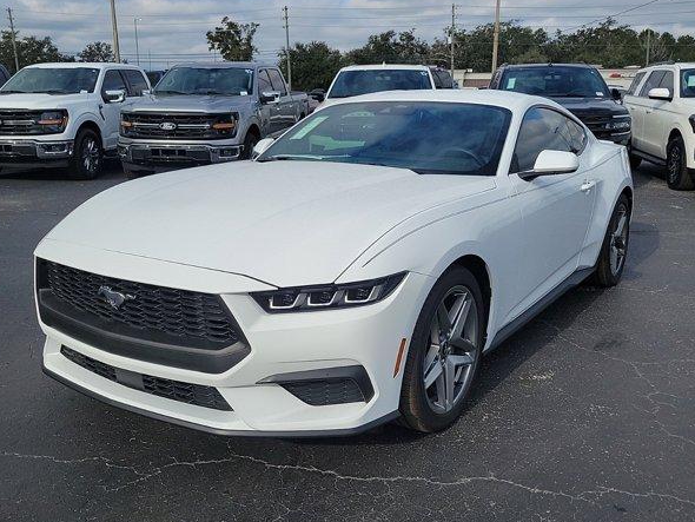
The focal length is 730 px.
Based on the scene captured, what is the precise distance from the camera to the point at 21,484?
3004mm

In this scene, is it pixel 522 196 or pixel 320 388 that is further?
pixel 522 196

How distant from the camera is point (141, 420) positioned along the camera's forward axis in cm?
357

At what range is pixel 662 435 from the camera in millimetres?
3445

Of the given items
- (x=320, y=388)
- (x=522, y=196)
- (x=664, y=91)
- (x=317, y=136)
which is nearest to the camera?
(x=320, y=388)

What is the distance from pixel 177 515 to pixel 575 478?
163 cm

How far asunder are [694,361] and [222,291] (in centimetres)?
306

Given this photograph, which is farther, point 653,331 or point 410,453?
point 653,331

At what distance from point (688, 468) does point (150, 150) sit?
935 cm

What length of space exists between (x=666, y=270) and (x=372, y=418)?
452 cm

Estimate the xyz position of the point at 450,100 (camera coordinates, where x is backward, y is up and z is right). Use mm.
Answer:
(-4656, 1014, 652)

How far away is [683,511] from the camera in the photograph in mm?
2824

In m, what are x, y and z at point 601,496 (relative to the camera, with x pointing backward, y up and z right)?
(-2.93, -0.94, 1.01)

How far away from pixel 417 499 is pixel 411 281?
0.87 m

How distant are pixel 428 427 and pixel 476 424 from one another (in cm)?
37

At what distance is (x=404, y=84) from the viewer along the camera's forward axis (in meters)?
13.2

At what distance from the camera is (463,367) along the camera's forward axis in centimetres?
357

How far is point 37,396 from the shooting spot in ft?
12.6

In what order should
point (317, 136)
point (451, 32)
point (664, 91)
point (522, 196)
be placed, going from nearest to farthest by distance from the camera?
point (522, 196) → point (317, 136) → point (664, 91) → point (451, 32)

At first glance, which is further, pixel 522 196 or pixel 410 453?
pixel 522 196

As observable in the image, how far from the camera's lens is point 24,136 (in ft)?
37.1

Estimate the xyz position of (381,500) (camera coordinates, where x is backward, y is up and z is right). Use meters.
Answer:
(-2.91, -0.95, 0.13)

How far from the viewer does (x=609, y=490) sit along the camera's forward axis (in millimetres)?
2972
